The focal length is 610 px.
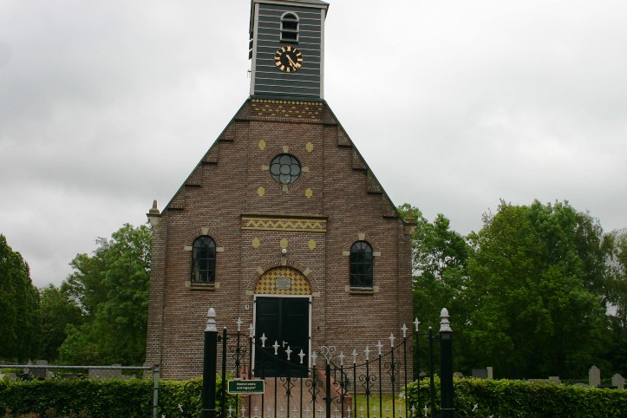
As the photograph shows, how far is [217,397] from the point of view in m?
10.2

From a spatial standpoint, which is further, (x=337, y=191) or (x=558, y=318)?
(x=558, y=318)

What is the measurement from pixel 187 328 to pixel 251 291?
2504 millimetres

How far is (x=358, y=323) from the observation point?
21.9 m

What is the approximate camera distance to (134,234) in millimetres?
40378

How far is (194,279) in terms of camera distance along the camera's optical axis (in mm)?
21975

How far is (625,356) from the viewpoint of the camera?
35.4 m

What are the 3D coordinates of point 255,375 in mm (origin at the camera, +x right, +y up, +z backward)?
(-1923, -5538, -20310)

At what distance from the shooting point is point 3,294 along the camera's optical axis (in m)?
41.9

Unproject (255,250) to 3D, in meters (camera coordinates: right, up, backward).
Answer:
(-2.10, -1.50, -22.28)

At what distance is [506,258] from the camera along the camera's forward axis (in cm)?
3138

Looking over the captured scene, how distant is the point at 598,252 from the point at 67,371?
1358 inches

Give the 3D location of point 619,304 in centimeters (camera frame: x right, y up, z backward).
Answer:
(2091, -654, -4123)

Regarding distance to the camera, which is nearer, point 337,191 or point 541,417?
point 541,417

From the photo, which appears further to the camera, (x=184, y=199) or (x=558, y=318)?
(x=558, y=318)

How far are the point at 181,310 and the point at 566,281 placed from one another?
2126cm

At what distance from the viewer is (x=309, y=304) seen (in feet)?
72.2

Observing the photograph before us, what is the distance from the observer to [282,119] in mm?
23701

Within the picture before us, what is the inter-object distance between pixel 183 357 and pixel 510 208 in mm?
20364

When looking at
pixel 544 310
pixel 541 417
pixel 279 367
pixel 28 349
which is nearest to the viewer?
pixel 541 417

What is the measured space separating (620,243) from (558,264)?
10907mm

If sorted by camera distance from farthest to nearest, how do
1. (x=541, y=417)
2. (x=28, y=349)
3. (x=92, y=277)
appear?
(x=92, y=277) > (x=28, y=349) > (x=541, y=417)

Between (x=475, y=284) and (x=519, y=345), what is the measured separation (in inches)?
156
